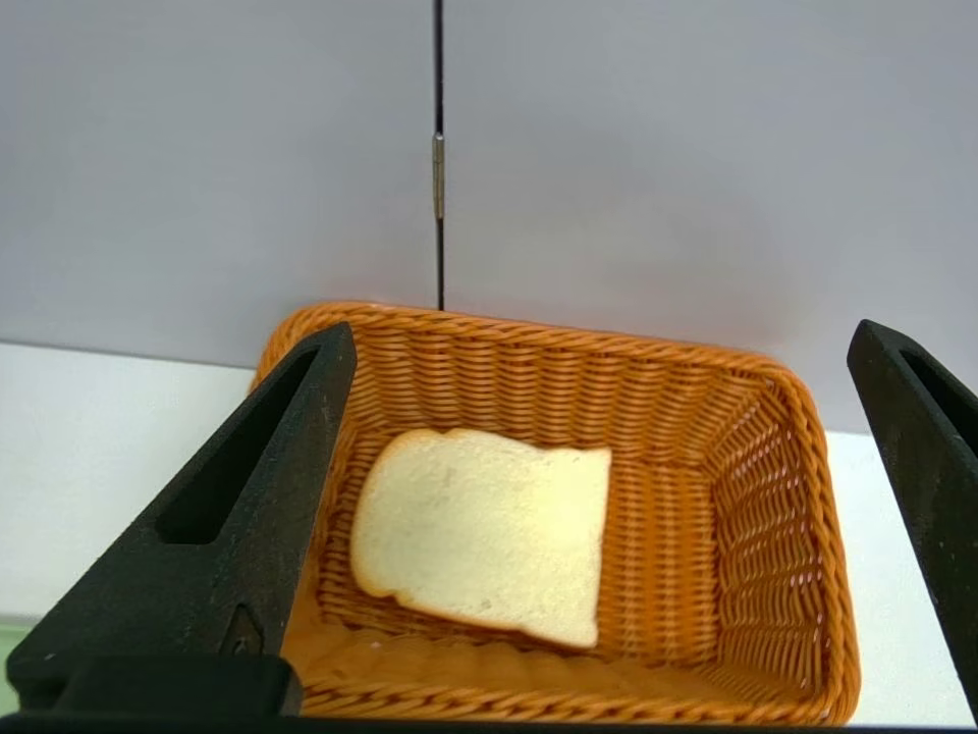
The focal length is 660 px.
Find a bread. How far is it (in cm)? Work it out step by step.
Pixel: (481, 506)
Edges: (355, 515), (600, 549)
Size in the image = √((600 - 355)² + (549 - 515)²) = 247 px
Actual size ≈ 13.3 cm
Distance = focal length × actual size / size in the image = 660 × 13.3 / 247 = 35.5 cm
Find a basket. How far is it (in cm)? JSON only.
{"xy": [725, 625], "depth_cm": 36.4}
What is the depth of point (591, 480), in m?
0.380
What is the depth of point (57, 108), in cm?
27.3
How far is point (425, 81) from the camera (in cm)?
25.3
